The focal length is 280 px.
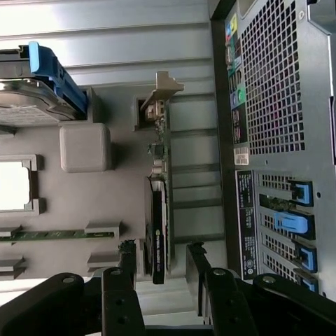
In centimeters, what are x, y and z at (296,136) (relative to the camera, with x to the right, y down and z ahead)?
(8.4, -2.0, 18.7)

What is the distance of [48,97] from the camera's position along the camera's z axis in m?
0.179

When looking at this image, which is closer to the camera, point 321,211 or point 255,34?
point 321,211

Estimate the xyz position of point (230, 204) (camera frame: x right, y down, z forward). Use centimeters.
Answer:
(6.7, 3.9, 30.3)

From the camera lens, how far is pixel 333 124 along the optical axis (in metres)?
0.151

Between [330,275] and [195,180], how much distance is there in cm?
17.2

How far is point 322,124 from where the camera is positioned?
15.8 centimetres

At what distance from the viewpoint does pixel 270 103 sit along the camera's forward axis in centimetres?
21.7

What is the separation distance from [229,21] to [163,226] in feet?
0.708

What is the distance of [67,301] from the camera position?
3.58 inches

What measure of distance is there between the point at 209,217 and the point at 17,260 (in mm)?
216

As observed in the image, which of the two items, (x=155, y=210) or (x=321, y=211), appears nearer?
(x=321, y=211)

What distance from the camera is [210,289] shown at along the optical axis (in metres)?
0.094

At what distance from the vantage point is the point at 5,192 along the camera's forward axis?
273 mm

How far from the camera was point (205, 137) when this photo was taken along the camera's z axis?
31.5cm

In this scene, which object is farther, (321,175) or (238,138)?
(238,138)

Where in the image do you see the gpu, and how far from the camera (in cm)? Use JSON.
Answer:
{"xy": [159, 210], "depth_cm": 23.0}

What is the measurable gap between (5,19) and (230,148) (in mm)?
287
